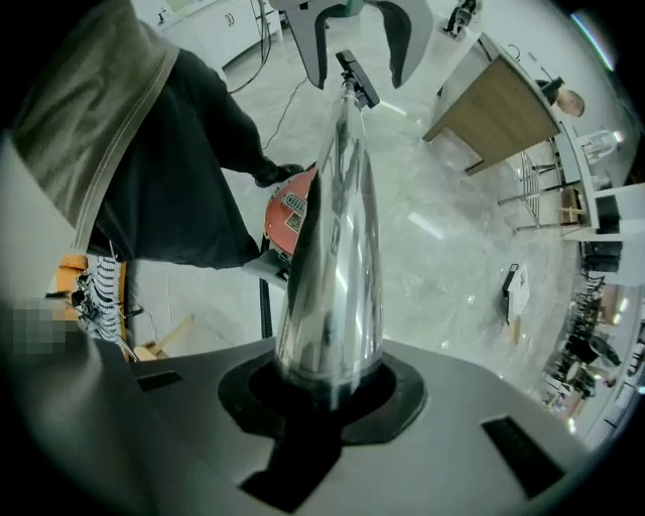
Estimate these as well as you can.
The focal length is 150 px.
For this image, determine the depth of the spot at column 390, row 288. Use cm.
84.0 cm.
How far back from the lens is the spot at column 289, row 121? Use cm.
77.0 cm.
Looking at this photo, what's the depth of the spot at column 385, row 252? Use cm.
83.0 cm.
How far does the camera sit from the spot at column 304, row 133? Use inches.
30.6 in.
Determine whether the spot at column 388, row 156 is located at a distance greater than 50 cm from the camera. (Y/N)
Y.
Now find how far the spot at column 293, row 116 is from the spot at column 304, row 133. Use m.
0.174 m.
